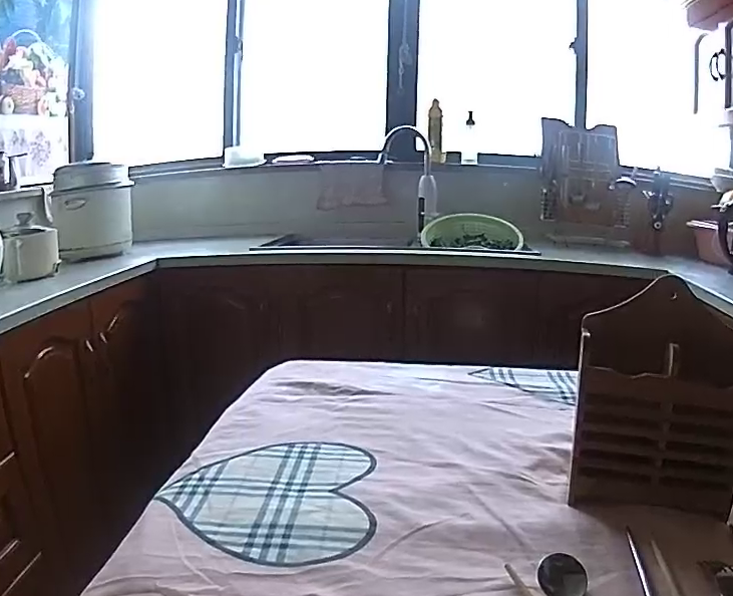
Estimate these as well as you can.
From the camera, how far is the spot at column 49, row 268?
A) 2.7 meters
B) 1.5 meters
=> B)
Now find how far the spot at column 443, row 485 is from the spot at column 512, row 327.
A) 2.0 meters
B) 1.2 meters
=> B)
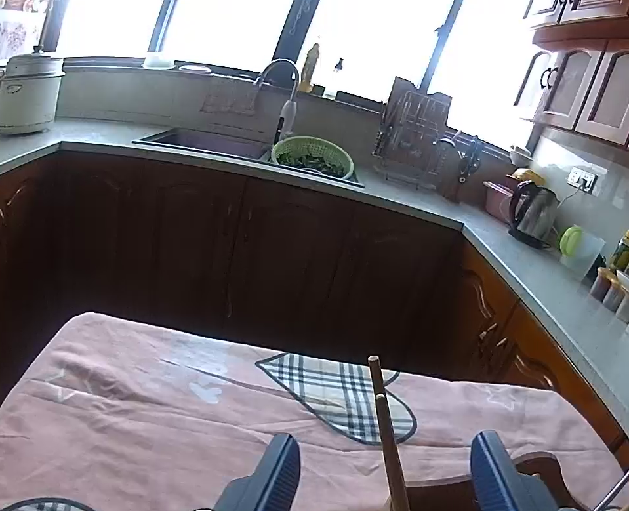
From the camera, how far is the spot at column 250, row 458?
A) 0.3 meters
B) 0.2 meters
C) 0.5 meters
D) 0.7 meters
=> A)
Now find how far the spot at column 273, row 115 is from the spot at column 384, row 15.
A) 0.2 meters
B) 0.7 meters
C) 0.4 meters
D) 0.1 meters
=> B)
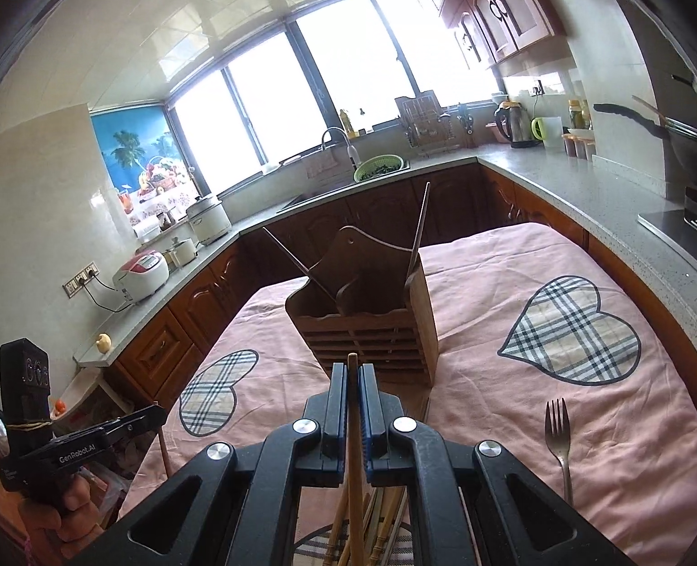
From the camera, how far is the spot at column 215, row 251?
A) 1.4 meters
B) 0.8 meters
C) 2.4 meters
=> A)
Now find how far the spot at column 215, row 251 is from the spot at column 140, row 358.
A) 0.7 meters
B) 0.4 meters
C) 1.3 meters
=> A)
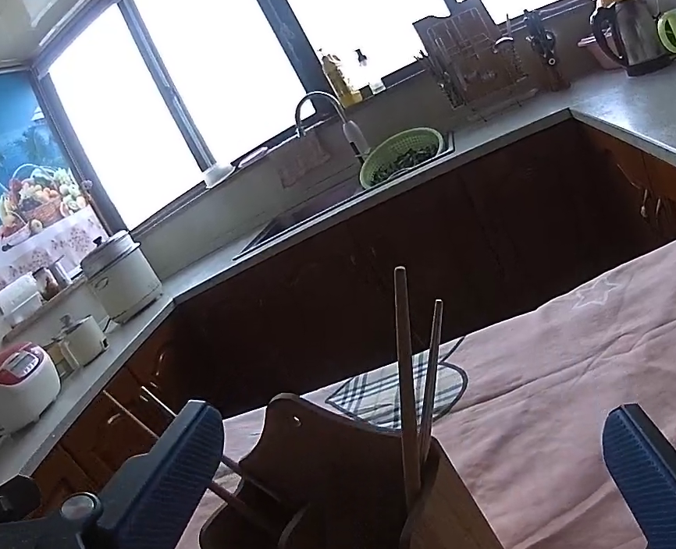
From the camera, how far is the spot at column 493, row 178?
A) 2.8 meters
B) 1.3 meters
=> B)
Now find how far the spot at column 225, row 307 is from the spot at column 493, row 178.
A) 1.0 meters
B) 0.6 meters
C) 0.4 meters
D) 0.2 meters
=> A)
